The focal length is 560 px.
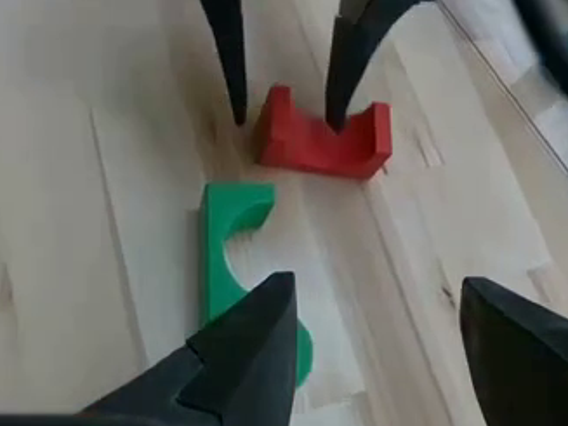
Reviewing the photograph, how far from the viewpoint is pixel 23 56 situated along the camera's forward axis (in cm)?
27.3

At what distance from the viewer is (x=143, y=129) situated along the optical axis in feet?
0.90

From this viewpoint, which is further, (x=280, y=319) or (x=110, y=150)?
(x=110, y=150)

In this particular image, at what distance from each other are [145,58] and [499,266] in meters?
0.21

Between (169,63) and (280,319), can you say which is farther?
(169,63)

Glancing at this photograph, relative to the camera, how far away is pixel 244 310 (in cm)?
9.0

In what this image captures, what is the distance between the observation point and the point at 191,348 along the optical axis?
7.6 cm

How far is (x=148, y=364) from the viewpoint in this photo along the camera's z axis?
23.5cm

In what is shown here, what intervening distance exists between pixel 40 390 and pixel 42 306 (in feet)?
0.10

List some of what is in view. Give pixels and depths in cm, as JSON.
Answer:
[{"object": "red block", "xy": [323, 141], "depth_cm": 27.5}]

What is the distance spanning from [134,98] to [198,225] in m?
0.07

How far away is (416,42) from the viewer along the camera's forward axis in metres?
0.34

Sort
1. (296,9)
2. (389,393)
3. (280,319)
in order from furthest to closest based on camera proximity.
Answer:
(296,9), (389,393), (280,319)

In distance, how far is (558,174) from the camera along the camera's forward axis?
32.6cm

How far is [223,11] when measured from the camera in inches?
9.04

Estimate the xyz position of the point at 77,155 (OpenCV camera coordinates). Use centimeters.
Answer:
(-9.2, -2.6, 26.1)

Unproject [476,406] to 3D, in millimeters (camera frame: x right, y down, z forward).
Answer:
(91, 91, 260)

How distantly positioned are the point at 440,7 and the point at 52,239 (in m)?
0.27
